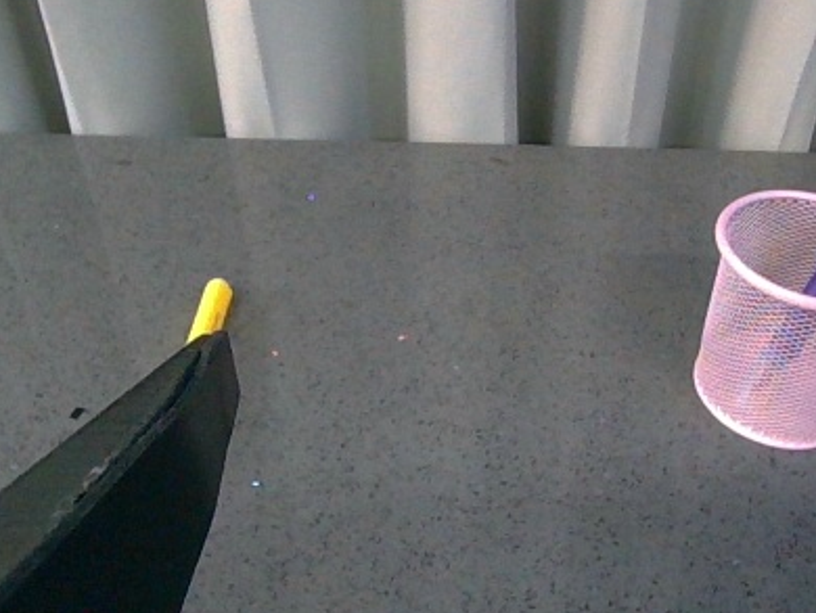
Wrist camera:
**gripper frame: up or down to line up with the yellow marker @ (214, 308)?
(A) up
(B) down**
(B) down

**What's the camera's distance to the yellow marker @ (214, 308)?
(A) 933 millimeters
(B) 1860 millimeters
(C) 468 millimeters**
(C) 468 millimeters

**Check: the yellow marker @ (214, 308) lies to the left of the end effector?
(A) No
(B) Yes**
(B) Yes

